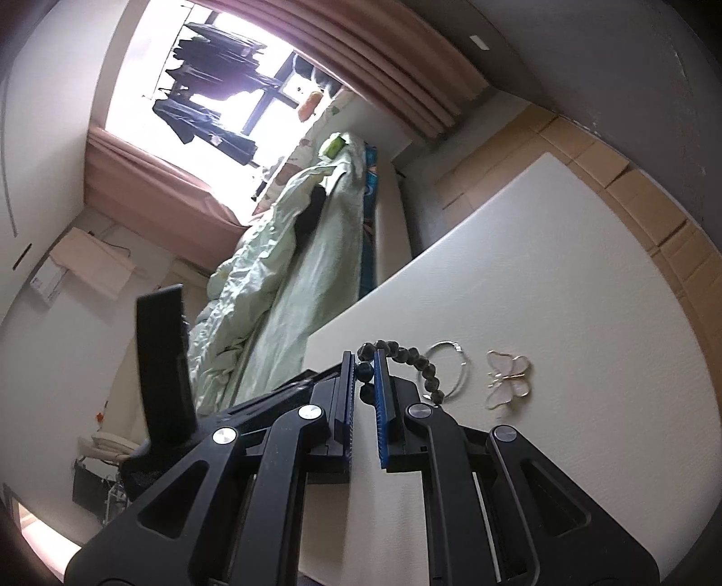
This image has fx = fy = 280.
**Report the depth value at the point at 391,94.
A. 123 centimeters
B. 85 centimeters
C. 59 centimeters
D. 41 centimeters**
A.

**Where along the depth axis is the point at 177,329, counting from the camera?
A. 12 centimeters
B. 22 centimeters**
A.

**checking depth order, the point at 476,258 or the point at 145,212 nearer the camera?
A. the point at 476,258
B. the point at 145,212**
A.

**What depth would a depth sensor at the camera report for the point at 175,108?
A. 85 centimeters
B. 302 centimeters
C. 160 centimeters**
C.

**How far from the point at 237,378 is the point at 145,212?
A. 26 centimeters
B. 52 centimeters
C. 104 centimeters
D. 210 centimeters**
D.

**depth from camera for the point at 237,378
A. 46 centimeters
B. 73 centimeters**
B.

